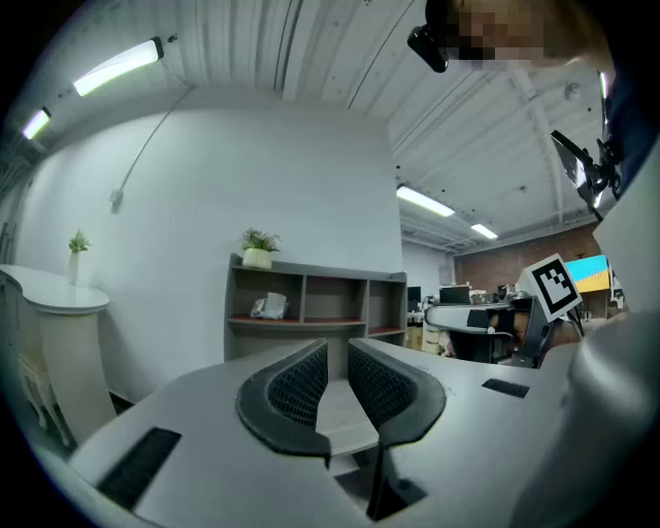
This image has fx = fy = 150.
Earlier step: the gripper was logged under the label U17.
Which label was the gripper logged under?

The gripper was logged under the label U17.

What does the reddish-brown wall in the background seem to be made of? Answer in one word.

Brick

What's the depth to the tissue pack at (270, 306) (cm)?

62.0 centimeters

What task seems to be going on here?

Someone seems to be using or setting up a gripper at a desk, but the exact task isn't clear.

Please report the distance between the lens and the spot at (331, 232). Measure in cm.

87.1 centimeters

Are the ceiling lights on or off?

The ceiling lights are on.

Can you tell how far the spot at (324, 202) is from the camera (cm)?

88.8 centimeters

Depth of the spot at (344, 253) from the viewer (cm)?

87.8 centimeters

